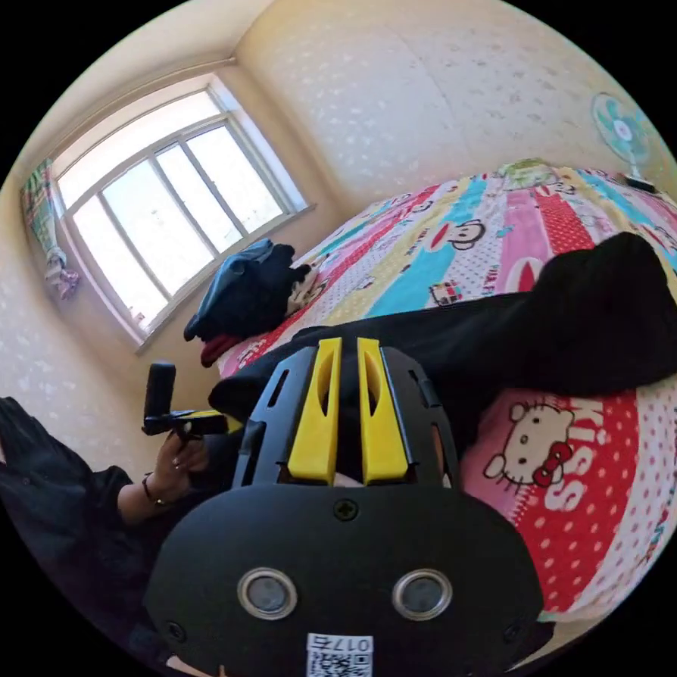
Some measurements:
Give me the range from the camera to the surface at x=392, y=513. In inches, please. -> The depth is 1.6 in.
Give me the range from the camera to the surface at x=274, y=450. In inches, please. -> The depth is 2.5 in.
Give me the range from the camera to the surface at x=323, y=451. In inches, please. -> The depth is 2.5 in.
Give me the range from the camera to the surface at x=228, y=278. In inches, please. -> The depth is 22.8 in.
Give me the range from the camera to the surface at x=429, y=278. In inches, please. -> The depth is 16.9 in.
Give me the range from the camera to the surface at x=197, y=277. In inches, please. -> The depth is 58.0 in.
